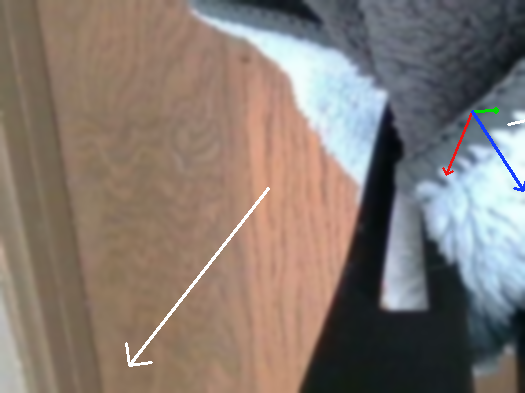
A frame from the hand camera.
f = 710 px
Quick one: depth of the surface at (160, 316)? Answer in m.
0.616
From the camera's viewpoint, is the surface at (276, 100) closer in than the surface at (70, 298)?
yes
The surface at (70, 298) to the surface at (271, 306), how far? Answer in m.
0.152
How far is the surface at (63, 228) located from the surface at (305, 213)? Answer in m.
0.177
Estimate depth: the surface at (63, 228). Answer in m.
0.566
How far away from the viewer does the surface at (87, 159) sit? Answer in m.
0.548
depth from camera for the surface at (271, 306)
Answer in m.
0.593
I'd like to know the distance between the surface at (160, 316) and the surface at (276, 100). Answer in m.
0.220
